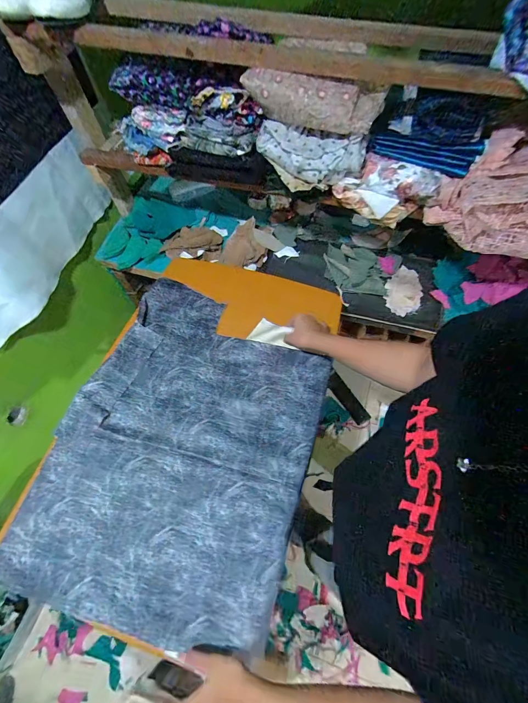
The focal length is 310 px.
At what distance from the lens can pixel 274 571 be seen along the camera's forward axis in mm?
499

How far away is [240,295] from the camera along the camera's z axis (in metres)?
0.84

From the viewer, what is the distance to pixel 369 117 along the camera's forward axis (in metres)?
0.54

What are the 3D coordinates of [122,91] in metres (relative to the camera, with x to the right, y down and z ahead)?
(-0.284, -0.524, 0.628)

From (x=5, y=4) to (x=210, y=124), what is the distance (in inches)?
14.08

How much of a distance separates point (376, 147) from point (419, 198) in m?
0.13

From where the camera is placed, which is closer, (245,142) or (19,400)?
(245,142)

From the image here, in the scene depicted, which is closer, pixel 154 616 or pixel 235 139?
pixel 154 616

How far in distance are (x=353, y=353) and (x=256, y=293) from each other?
1.250ft

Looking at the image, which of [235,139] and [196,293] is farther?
[196,293]

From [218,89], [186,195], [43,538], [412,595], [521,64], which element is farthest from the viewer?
[186,195]

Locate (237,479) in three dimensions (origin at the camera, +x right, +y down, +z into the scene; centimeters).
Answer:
(-4.8, 23.4, 56.8)

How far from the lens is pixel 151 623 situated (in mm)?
476

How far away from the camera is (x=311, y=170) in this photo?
627mm

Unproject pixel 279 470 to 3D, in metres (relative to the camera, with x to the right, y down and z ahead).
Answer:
(0.029, 0.218, 0.569)

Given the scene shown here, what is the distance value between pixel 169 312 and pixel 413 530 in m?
0.67

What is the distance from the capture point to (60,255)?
0.92 meters

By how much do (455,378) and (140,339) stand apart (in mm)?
615

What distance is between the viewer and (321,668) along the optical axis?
3.156 feet

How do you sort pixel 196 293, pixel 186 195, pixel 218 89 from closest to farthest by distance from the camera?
pixel 218 89 < pixel 196 293 < pixel 186 195

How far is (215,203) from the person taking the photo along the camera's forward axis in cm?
107.4

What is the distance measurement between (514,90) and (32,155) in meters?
0.96

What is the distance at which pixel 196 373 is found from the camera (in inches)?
26.90
